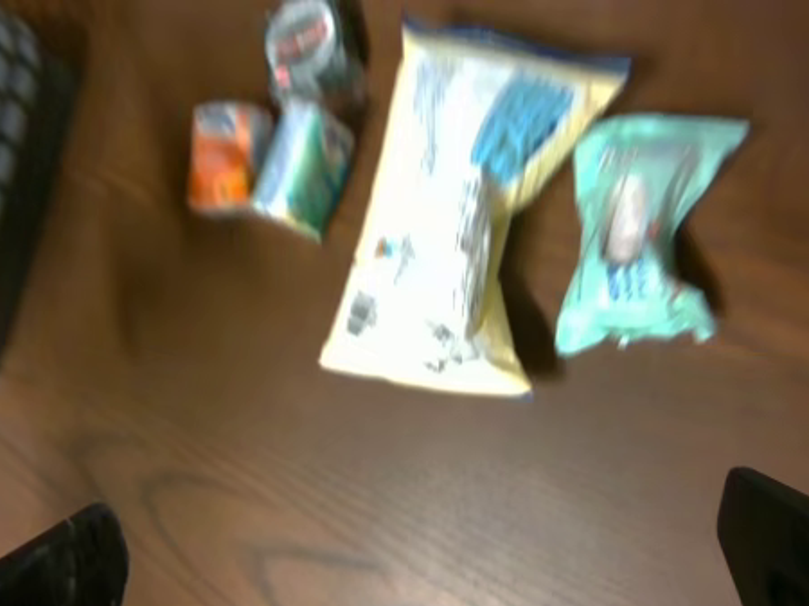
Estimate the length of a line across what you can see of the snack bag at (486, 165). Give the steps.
Actual size ≈ 18.7 cm
Edge pixels: (430, 387), (518, 42)
Size in pixels = √((518 - 430)² + (387 - 42)²) = 356 px
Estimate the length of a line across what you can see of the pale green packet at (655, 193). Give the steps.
Actual size ≈ 11.3 cm
Edge pixels: (641, 339), (663, 115)
Size in pixels = √((663 - 641)² + (339 - 115)²) = 225 px
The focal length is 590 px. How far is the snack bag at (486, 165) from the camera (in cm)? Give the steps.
Depth = focal length × actual size / size in pixels = 590 × 18.7 / 356 = 31.0 cm
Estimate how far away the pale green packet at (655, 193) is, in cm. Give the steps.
Depth = focal length × actual size / size in pixels = 590 × 11.3 / 225 = 29.6 cm
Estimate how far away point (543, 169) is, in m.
0.308
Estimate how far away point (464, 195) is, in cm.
28.8
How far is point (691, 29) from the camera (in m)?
0.317
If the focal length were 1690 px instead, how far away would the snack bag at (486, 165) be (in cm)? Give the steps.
Depth = focal length × actual size / size in pixels = 1690 × 18.7 / 356 = 88.8 cm
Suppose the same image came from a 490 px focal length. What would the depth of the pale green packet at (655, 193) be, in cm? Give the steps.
Depth = focal length × actual size / size in pixels = 490 × 11.3 / 225 = 24.6 cm
